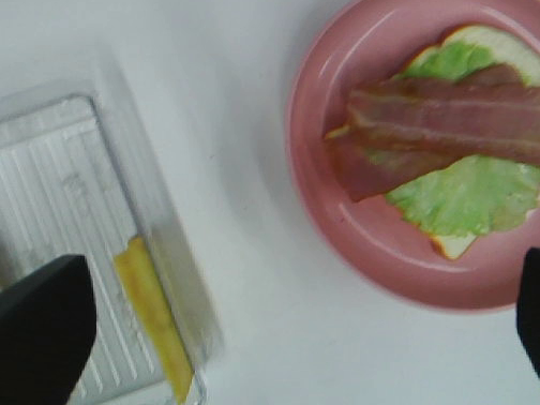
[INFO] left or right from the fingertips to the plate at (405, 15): right
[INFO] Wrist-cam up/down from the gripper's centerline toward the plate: up
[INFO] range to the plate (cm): 33.5
